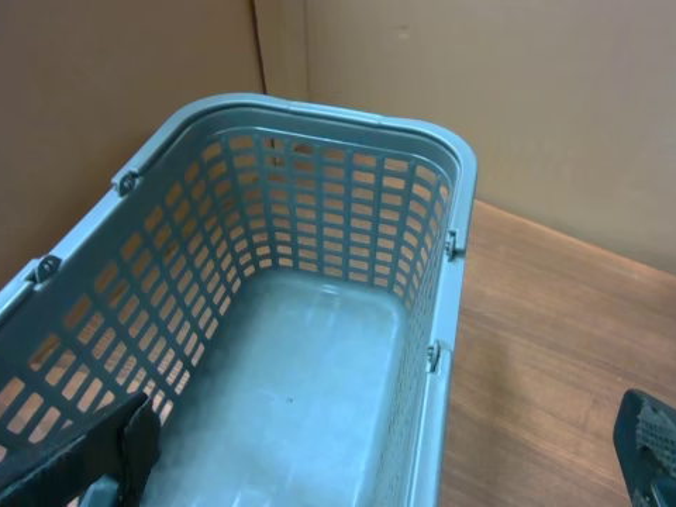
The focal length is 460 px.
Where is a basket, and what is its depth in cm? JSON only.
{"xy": [244, 293], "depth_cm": 61.3}
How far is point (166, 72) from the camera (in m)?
0.593
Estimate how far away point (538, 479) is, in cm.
50.7
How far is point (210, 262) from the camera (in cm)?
53.9
